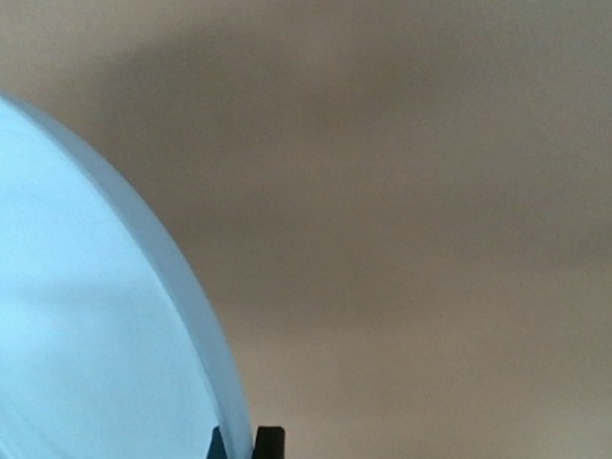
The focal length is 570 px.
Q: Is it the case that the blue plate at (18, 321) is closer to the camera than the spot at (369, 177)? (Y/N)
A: Y
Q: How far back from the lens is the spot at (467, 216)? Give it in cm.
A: about 40.1 cm
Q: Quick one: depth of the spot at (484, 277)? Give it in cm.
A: about 41.9 cm
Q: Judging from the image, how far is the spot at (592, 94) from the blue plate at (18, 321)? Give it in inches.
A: about 13.3 in
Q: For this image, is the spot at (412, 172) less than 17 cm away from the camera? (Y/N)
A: N
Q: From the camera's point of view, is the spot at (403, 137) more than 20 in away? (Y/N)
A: N
